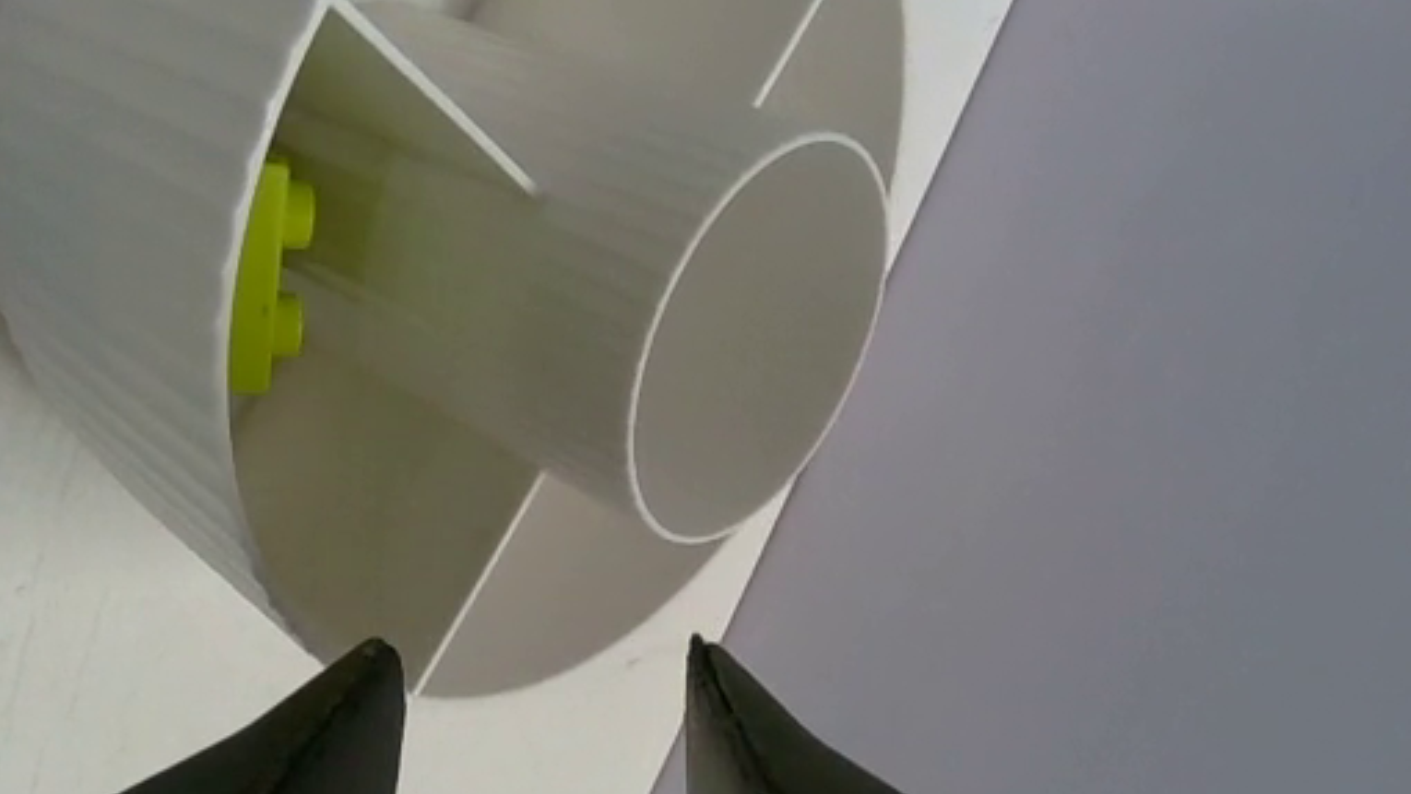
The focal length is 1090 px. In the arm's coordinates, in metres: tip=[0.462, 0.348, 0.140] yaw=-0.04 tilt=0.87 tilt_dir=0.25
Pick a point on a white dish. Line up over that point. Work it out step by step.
White dish: pixel (92, 197)
Going straight down, the gripper lands at: (272, 489)
Gap right in the image ≈ -0.019 m
Gap up in the image ≈ 0.057 m
Image right, in the arm's axes = (cos(yaw), sin(yaw)) = (cos(-0.04), sin(-0.04)) = (0.999, -0.040)
Image up, in the arm's axes = (-sin(yaw), cos(yaw)) = (0.040, 0.999)
Move = gap right * image right + gap up * image up = -0.019 * (0.999, -0.040) + 0.057 * (0.040, 0.999) = (-0.017, 0.058) m
New position = tip + move = (0.462, 0.348) + (-0.017, 0.058) = (0.445, 0.406) m
Length of the move = sqrt((-0.017)^2 + 0.058^2) = 0.060 m
Lined up already (within 0.02 m)? 0.060 >= 0.02, so no
